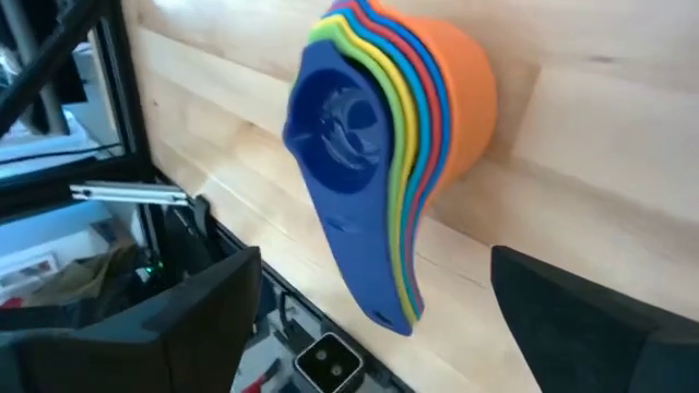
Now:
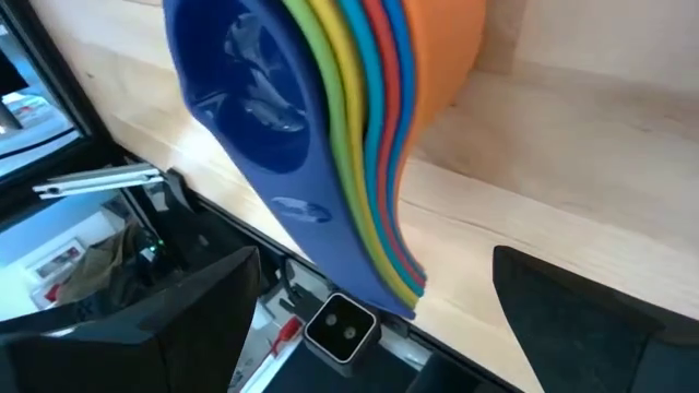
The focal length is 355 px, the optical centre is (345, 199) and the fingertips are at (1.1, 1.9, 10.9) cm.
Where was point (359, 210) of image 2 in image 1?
[393, 228]
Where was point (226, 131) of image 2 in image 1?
[306, 160]
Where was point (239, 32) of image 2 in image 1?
[336, 98]
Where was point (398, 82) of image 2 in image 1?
[439, 142]
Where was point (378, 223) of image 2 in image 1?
[402, 243]
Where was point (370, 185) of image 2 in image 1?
[405, 211]
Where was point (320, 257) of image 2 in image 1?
[349, 265]
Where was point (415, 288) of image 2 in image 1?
[416, 311]
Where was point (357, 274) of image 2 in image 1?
[377, 280]
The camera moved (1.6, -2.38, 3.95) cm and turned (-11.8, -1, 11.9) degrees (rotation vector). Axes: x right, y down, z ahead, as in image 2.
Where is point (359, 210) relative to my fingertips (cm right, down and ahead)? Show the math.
Same point in image 1: (393, 228)
Lens distortion: small
With the camera's turn undone = (393, 228) rotated by (11.8, 1, -11.9) degrees = (397, 144)
Parallax in y = 144 − 210 = -66 px
Pixels from centre = 144 − 199 = -55 px
Depth = (focal length × move down − pixels from centre × move ahead) ÷ parallax = (355 × (-2.38) − (-55) × 3.95) ÷ (-66) = (-844.9 − (-217.25)) ÷ (-66) = -627.65 ÷ (-66) = 9.5 cm
Right of the camera = (x − centre x) × depth ÷ focal length = (359 − 345) × 9.5 ÷ 355 = 0.4 cm
Down from the camera = (y − centre y) × depth ÷ focal length = (210 − 199) × 9.5 ÷ 355 = 0.3 cm
From the fingertips = (right, down, depth) − fingertips = (0.4, 0.3, 9.5) − (1.1, 1.9, 10.9) = (-0.7, -1.6, -1.4) cm
Between the fingers? no
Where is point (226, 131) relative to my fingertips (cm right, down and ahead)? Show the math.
Same point in image 1: (306, 160)
Lens distortion: small
With the camera's turn undone = (306, 160) rotated by (11.8, 1, -11.9) degrees = (295, 93)
Parallax in x = 295 − 226 = 69 px
Pixels from centre = 295 − 345 = -50 px
Depth = (focal length × move right − pixels from centre × move ahead) ÷ parallax = (355 × 1.6 − (-50) × 3.95) ÷ 69 = (568 − (-197.5)) ÷ 69 = 765.5 ÷ 69 = 11.1 cm
Right of the camera = (x − centre x) × depth ÷ focal length = (226 − 345) × 11.1 ÷ 355 = -3.7 cm
Down from the camera = (y − centre y) × depth ÷ focal length = (131 − 199) × 11.1 ÷ 355 = -2.1 cm
From the fingertips = (right, down, depth) − fingertips = (-3.7, -2.1, 11.1) − (1.1, 1.9, 10.9) = (-4.8, -4.0, 0.2) cm
Between the fingers? no
